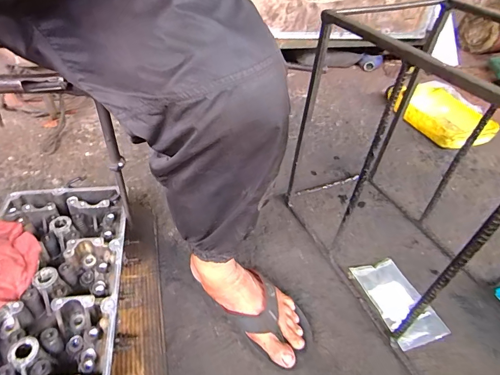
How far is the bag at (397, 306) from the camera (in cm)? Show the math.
Endpoints: (373, 265), (427, 343)
True size ≈ 17.4 cm
Size in the image = √((427 − 373)² + (343 − 265)²) = 95 px
Focal length ≈ 340 px
Depth = focal length × true size ÷ size in the image = 340 × 17.4 ÷ 95 = 62.3 cm
